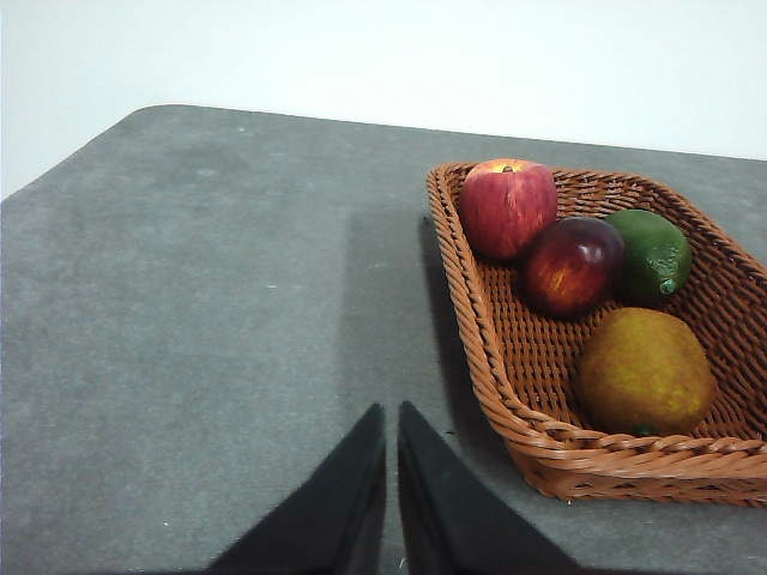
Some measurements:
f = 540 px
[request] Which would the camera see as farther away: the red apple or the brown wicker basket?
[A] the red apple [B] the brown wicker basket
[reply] [A] the red apple
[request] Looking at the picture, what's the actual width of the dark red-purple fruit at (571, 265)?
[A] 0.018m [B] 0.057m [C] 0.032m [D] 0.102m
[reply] [B] 0.057m
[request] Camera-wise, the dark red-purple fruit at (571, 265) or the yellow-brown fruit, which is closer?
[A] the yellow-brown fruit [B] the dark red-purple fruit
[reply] [A] the yellow-brown fruit
